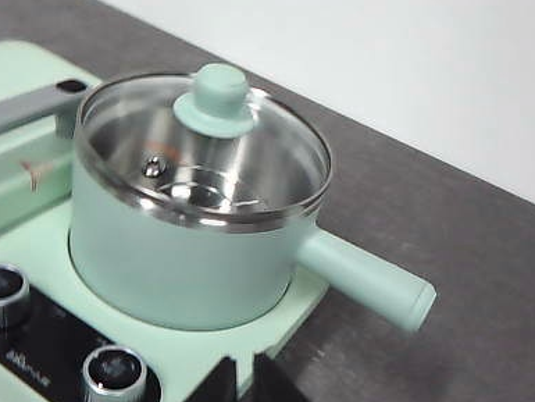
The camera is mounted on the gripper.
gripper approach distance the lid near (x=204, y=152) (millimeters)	299
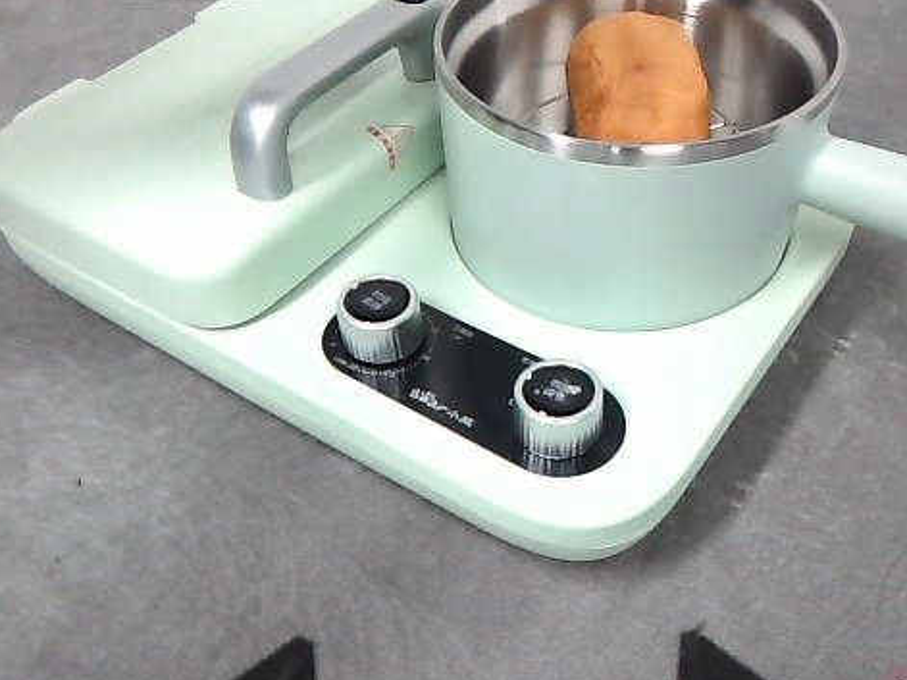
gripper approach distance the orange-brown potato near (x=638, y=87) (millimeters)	255
